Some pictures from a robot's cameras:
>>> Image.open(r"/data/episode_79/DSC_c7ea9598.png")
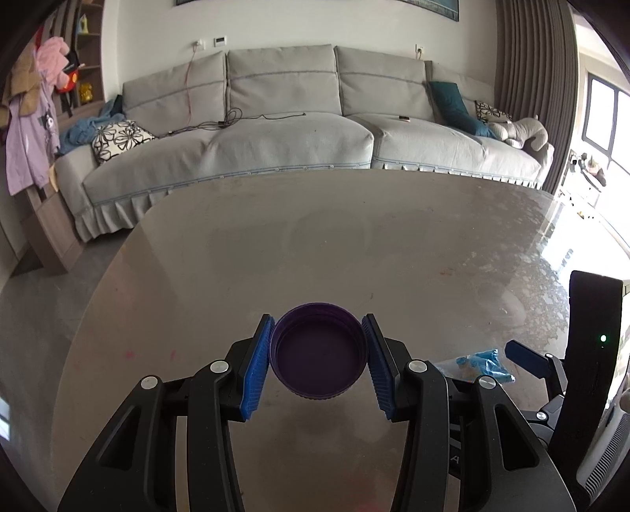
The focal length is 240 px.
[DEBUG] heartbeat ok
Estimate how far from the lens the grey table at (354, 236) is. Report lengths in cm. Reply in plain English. From where the picture was taken, the grey table at (354, 236) is about 30.7 cm away.
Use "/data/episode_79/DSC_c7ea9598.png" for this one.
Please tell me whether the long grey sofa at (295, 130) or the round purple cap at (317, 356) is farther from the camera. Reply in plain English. When the long grey sofa at (295, 130) and the round purple cap at (317, 356) are compared by camera distance, the farther is the long grey sofa.
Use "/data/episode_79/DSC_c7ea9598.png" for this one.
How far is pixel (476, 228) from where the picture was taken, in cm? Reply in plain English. The camera sees pixel (476, 228) at a depth of 33.2 cm.
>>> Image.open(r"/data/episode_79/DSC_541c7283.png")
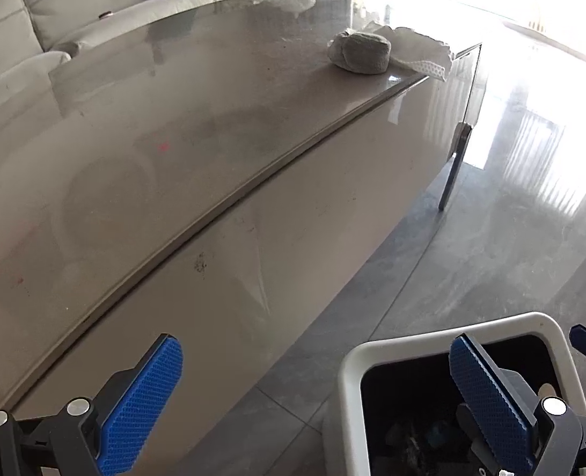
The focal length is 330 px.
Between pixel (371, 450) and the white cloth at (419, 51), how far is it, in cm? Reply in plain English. A string stretched from the white cloth at (419, 51) to pixel (371, 450) would measure 47.6 cm.
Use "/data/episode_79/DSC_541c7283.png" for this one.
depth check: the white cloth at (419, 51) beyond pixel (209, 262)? Yep.
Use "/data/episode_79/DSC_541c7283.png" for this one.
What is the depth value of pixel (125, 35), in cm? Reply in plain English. The z-distance from the camera to pixel (125, 35) is 54.5 cm.
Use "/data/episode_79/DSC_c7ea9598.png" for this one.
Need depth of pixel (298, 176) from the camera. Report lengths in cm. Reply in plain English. The camera sees pixel (298, 176) at a depth of 45.2 cm.
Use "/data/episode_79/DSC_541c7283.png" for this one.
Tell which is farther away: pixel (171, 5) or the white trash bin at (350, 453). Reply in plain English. Between the white trash bin at (350, 453) and pixel (171, 5), the one that lies farther from the camera is pixel (171, 5).
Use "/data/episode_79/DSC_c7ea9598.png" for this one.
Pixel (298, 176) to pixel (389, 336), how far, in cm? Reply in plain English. Between pixel (298, 176) and pixel (389, 336), the distance is 35.7 cm.
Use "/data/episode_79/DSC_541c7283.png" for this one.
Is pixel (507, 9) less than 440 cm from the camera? Yep.
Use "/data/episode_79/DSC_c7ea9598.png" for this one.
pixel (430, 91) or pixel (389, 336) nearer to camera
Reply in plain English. Between pixel (430, 91) and pixel (389, 336), the lens is nearest to pixel (389, 336).
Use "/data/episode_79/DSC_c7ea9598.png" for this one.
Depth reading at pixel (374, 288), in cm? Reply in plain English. The depth of pixel (374, 288) is 24.2 cm.
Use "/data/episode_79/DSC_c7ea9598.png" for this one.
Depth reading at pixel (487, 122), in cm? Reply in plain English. The image puts pixel (487, 122) at a depth of 128.1 cm.
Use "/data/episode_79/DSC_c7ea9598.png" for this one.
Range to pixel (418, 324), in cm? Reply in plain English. Relative to the camera, pixel (418, 324) sits at a depth of 20.7 cm.
